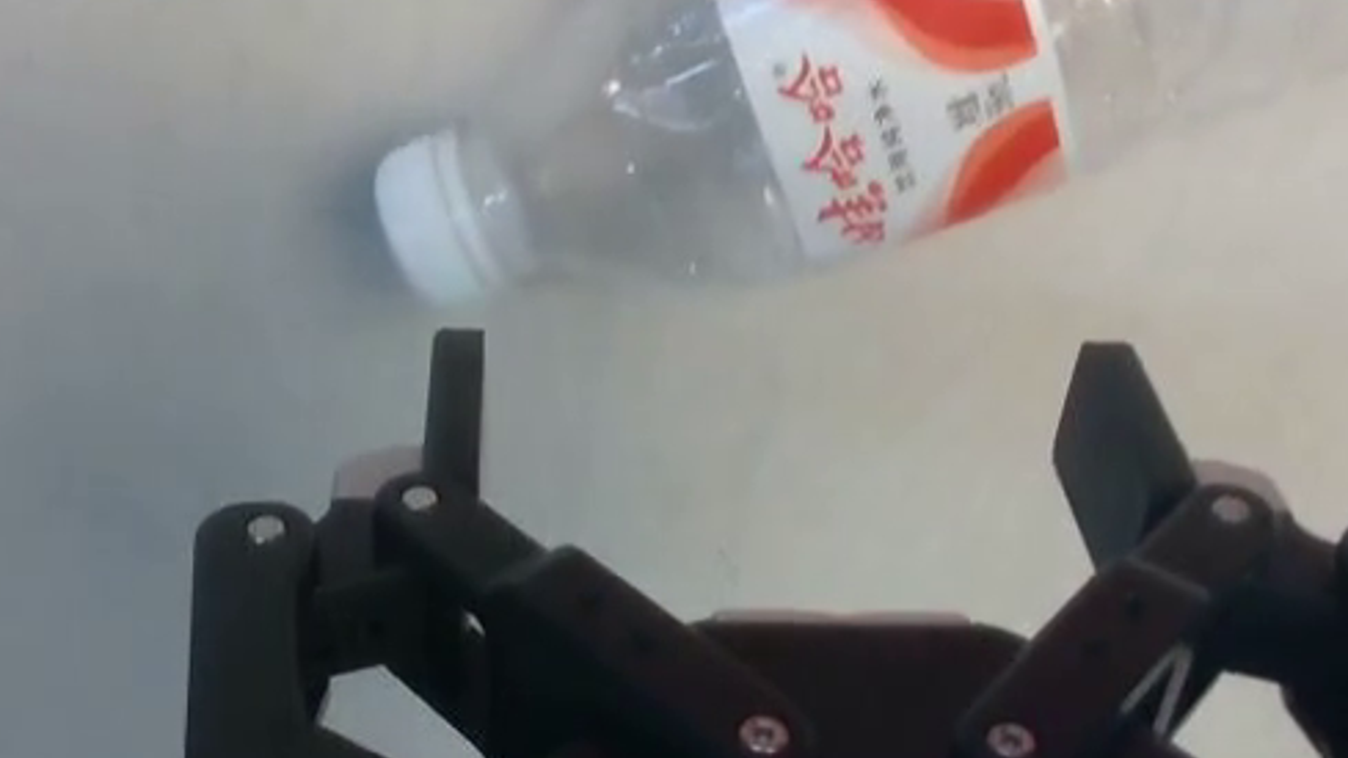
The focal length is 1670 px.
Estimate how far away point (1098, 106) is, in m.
0.28
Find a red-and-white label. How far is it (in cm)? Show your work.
Position in the image: (894, 53)
Edges: (748, 93), (1039, 8)
Apparent size = sqrt((1039 - 748)**2 + (93 - 8)**2) = 303 px
Real size ~ 4.8 cm
Distance = focal length * real size / apparent size = 1670 * 4.8 / 303 = 26.5 cm
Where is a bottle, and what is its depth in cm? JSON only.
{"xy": [778, 95], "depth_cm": 28.1}
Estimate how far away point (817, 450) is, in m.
0.40
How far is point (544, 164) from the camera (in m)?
0.30
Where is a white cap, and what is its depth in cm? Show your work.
Position in the image: (428, 216)
Edges: (405, 143), (463, 301)
Apparent size = sqrt((463 - 405)**2 + (301 - 143)**2) = 168 px
Real size ~ 3.1 cm
Distance = focal length * real size / apparent size = 1670 * 3.1 / 168 = 30.8 cm
